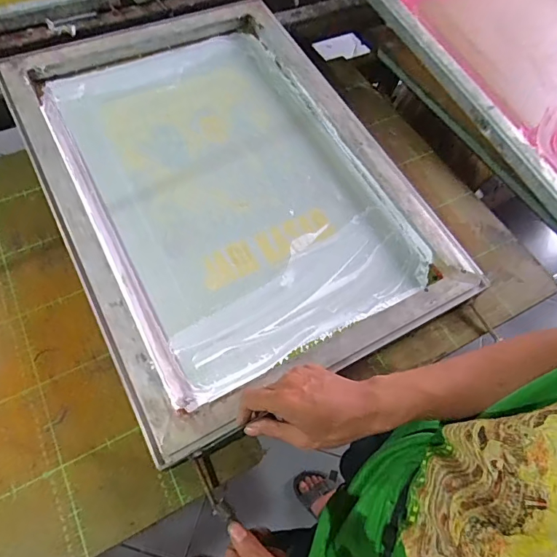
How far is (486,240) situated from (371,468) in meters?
0.386

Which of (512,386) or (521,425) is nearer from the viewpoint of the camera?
(521,425)

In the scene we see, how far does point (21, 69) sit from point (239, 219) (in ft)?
1.518

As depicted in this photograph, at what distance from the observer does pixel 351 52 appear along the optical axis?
3.332 ft

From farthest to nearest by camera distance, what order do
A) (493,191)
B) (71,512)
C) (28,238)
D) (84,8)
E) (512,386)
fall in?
(493,191) → (84,8) → (28,238) → (71,512) → (512,386)

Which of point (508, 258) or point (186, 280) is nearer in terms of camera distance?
point (186, 280)

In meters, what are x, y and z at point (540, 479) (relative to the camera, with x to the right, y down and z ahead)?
(0.164, 0.126, 0.260)

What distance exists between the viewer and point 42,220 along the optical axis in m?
0.634

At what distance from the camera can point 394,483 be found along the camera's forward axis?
472 millimetres

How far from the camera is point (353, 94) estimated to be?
85.1cm

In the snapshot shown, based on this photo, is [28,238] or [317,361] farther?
[28,238]

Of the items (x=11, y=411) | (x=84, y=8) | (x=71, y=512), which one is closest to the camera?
(x=71, y=512)

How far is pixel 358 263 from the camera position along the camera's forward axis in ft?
1.992

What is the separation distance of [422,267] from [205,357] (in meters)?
0.337

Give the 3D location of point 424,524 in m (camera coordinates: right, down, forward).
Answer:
(0.127, 0.215, 0.365)

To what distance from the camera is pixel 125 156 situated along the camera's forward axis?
0.652m

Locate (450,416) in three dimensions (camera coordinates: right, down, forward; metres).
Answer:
(0.175, 0.141, 0.426)

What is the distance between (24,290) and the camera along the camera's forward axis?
58.3 centimetres

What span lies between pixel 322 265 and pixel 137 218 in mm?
275

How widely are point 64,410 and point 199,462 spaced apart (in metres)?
0.175

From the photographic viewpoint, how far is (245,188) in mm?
663

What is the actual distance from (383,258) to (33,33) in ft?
2.650

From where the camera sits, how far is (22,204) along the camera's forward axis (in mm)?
654
